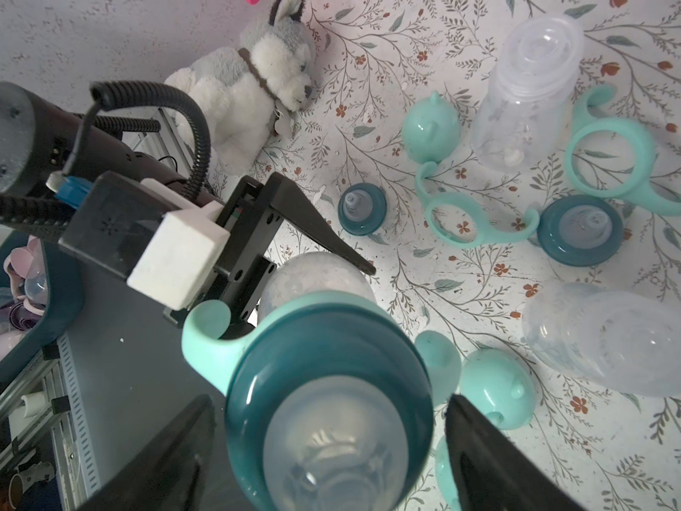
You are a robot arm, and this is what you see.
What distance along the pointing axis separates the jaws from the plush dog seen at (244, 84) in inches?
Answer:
about 14.9 in
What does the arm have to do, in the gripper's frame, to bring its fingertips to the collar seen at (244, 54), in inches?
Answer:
left: 4.8 in, then up: 5.4 in, then forward: 15.9 in
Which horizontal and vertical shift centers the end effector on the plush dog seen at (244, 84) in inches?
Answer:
left: 4.8 in, then up: 4.1 in
